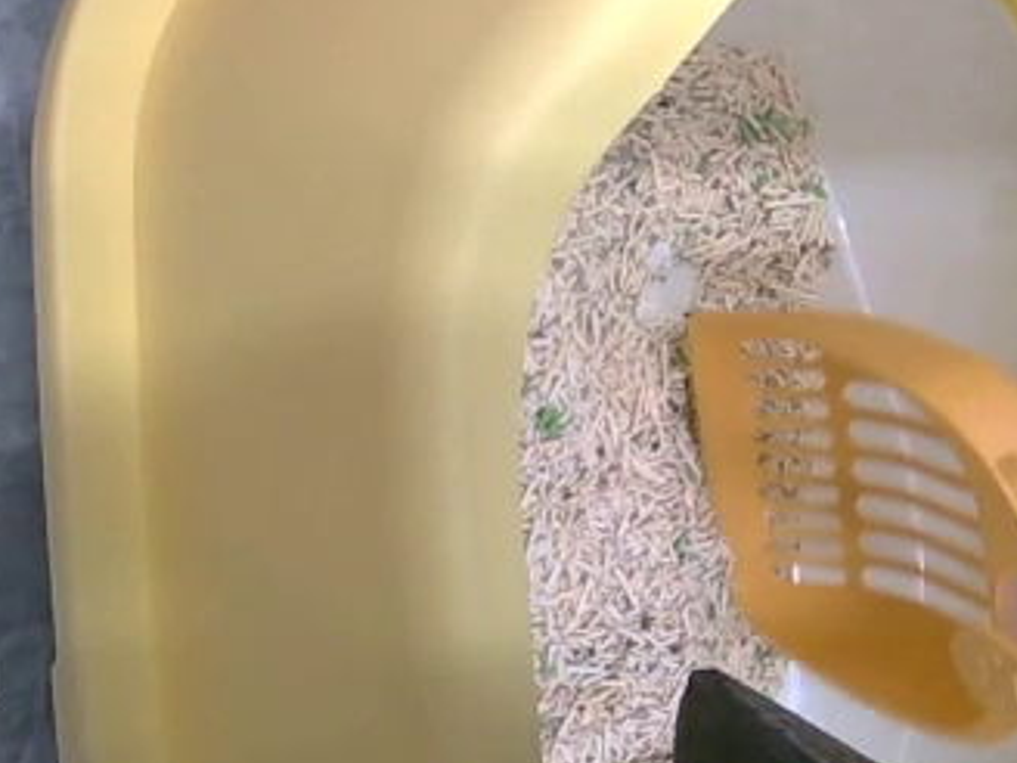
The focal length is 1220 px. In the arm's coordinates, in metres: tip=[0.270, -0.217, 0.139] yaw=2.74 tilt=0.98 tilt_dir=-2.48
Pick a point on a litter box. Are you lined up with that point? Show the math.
Litter box: pixel (361, 38)
Going straight down, the gripper lands at: (325, 688)
Offset right in the picture ≈ -0.002 m
Offset up in the picture ≈ 0.075 m
Picture right, in the arm's axes = (cos(yaw), sin(yaw)) = (cos(2.74), sin(2.74)) = (-0.920, 0.391)
Picture up, in the arm's axes = (-sin(yaw), cos(yaw)) = (-0.391, -0.920)
Move = offset right × picture right + offset up × picture up = -0.002 × (-0.920, 0.391) + 0.075 × (-0.391, -0.920) = (-0.027, -0.070) m
Target = tip + move = (0.270, -0.217) + (-0.027, -0.070) = (0.243, -0.287) m
Distance to move = √((-0.027)² + (-0.070)²) = 0.075 m
Lined up (within 0.02 m)? 0.075 ≥ 0.02, so no
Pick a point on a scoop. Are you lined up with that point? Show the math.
Scoop: pixel (919, 559)
Going straight down, the gripper lands at: (325, 688)
Offset right in the picture ≈ 0.189 m
Offset up in the picture ≈ 0.006 m
Picture right, in the arm's axes = (cos(yaw), sin(yaw)) = (cos(2.74), sin(2.74)) = (-0.920, 0.391)
Picture up, in the arm's axes = (-sin(yaw), cos(yaw)) = (-0.391, -0.920)
Move = offset right × picture right + offset up × picture up = 0.189 × (-0.920, 0.391) + 0.006 × (-0.391, -0.920) = (-0.176, 0.068) m
Target = tip + move = (0.270, -0.217) + (-0.176, 0.068) = (0.094, -0.149) m
Distance to move = √((-0.176)² + 0.068²) = 0.189 m
Lined up (within 0.02 m)? 0.189 ≥ 0.02, so no
